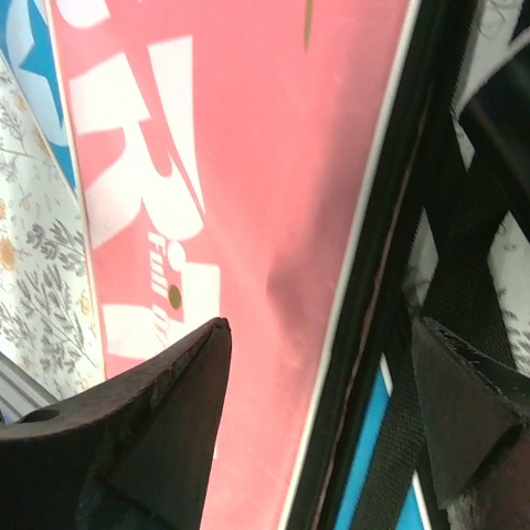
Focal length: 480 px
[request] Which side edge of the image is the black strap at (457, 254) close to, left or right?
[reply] right
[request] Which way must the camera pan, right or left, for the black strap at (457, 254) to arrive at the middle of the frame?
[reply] right
